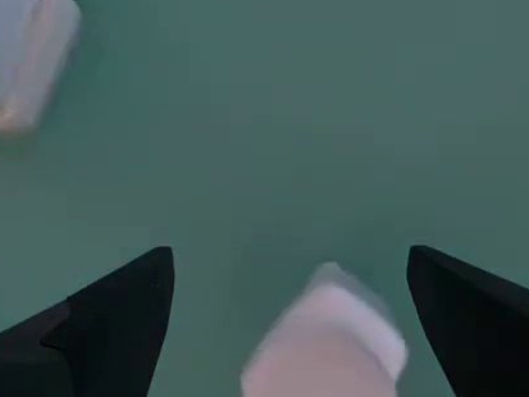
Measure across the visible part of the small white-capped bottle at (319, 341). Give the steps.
Actual size ≈ 4.6 cm
Endpoints: (260, 341), (404, 341)
Apparent size = 404 - 260 = 144 px
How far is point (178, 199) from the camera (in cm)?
20.3
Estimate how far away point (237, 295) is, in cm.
19.6
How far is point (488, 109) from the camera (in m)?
0.179
